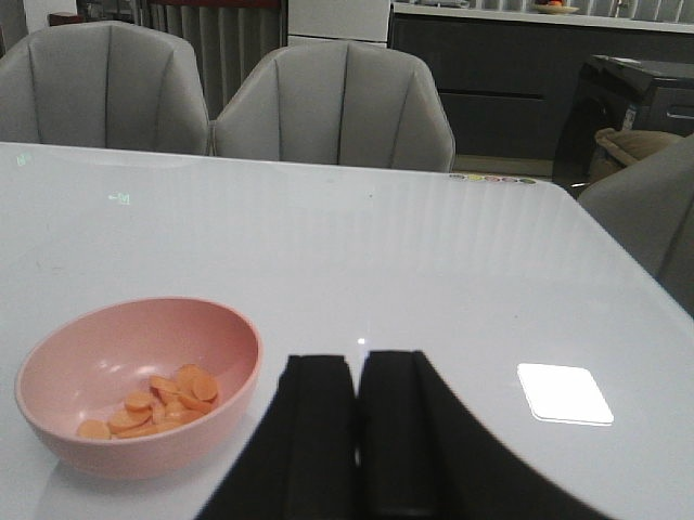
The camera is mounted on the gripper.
Would you say the point at (152,401) lies more than 7 inches from where the camera is?
yes
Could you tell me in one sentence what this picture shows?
A pink bowl holding some orange slices sits on a shiny white table with padded grey chairs around it, and a dark gripper reaches in from the bottom edge.
Which of the surface at (185,419) and the surface at (413,93) is the camera farther from? Use a full sentence.
Of the two, the surface at (185,419) and the surface at (413,93), the farther is the surface at (413,93).
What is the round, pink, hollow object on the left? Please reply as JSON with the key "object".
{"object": "bowl"}
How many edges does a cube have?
Twelve edges
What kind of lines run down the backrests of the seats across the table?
Vertical seams divide the backrests into padded panels.
In this picture, how far from the camera is the point at (640,103)? Use a full sentence.
The photo places the point at (640,103) at a depth of 62.8 inches.
Tell me by how much the surface at (89,67) is farther from the camera than the surface at (143,469). Use a full sentence.
Relative to the camera, the surface at (89,67) is deeper than the surface at (143,469) by 33.4 inches.
